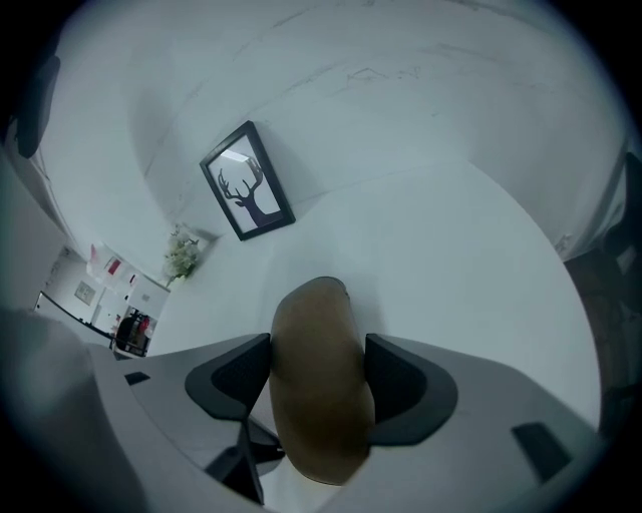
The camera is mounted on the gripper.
### From where this photo was taken, how far away is the spot at pixel x=242, y=125? Report lengths in millimetres.
199 mm.

### how far apart the spot at pixel x=265, y=277 and the case at x=319, y=342
Report lengths in millimetres.
186 mm.

### Is the case at x=319, y=342 farther from the camera than the spot at pixel x=195, y=142? Reply YES or NO.
NO.

